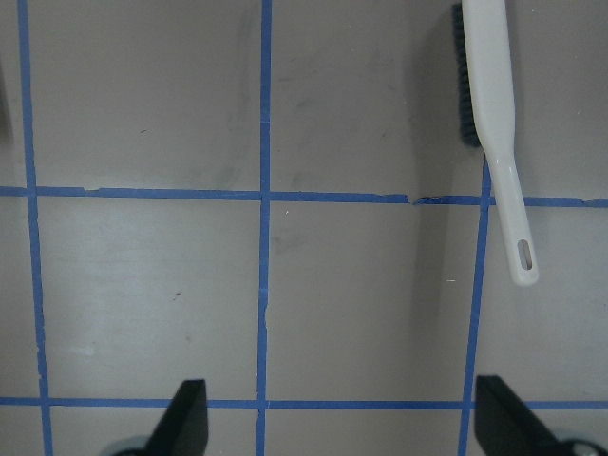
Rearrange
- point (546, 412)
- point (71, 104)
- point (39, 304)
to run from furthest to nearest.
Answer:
point (546, 412), point (39, 304), point (71, 104)

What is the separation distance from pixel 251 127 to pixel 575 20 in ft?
1.166

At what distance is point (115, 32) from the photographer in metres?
0.441

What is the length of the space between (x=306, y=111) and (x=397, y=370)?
30.9 centimetres

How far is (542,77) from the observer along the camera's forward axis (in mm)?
461

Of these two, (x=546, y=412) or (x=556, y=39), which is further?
(x=546, y=412)

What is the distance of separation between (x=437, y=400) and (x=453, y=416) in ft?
0.095

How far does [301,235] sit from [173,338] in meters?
0.185

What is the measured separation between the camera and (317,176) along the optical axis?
1.540 feet

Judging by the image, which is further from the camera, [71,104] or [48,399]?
[48,399]

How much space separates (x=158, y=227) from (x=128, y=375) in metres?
0.175

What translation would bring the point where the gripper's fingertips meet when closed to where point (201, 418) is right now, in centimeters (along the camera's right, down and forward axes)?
(-4.5, 0.1, -2.2)

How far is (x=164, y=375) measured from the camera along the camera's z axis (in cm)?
49.7

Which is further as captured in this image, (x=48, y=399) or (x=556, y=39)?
(x=48, y=399)

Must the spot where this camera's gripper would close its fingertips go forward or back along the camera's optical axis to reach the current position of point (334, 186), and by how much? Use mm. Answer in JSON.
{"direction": "forward", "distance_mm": 312}

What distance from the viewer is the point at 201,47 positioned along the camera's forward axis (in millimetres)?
446

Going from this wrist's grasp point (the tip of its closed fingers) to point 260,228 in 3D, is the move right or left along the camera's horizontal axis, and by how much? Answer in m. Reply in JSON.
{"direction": "left", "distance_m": 0.064}

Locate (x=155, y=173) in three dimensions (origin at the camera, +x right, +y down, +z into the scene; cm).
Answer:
(-16.3, -5.5, 46.3)

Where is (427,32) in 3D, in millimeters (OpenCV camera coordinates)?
(120, -198, 451)

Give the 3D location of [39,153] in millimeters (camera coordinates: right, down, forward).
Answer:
(-282, -75, 456)

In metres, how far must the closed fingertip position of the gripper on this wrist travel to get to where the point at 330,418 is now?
0.389

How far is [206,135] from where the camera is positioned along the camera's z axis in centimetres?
45.9

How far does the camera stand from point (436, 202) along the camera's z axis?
1.567ft

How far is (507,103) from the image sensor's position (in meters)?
0.415

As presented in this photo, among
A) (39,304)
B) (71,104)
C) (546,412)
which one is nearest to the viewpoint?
(71,104)

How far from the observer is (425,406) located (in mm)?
513

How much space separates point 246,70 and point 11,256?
32.2 centimetres
